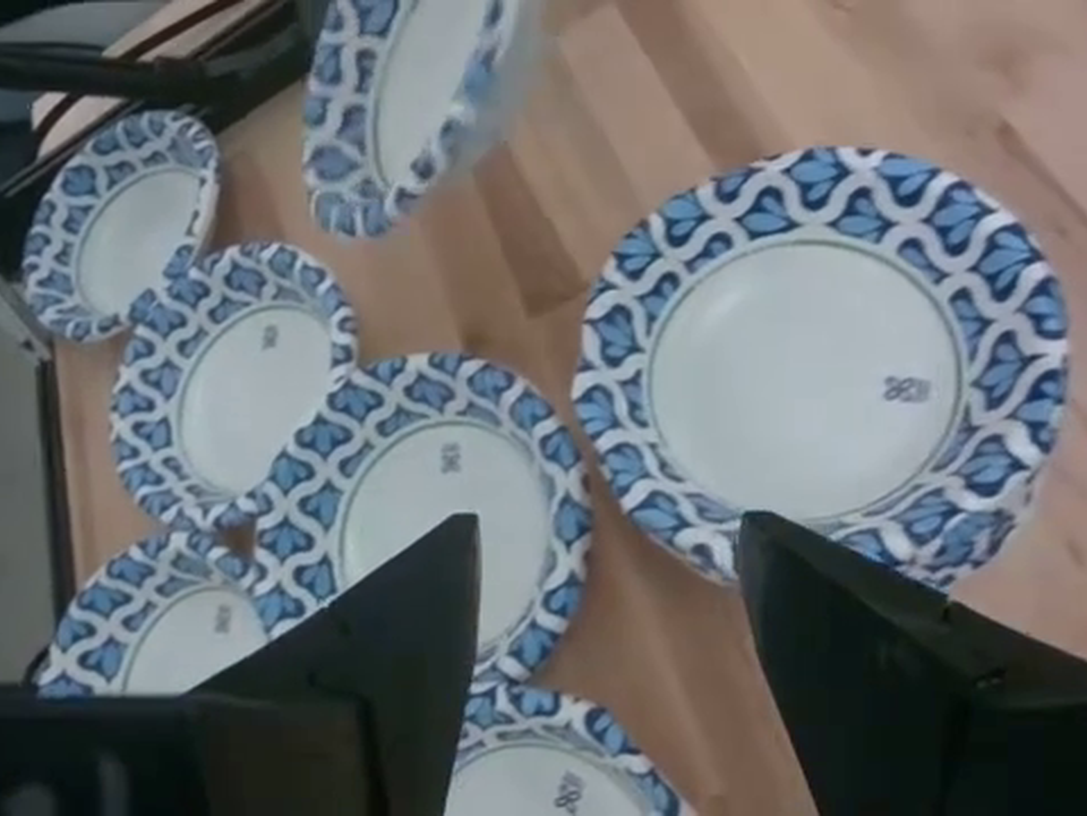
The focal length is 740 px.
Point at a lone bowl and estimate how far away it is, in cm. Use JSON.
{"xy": [823, 361], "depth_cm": 32.1}
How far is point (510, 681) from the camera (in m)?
0.337
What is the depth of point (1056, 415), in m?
0.249
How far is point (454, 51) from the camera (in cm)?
34.4
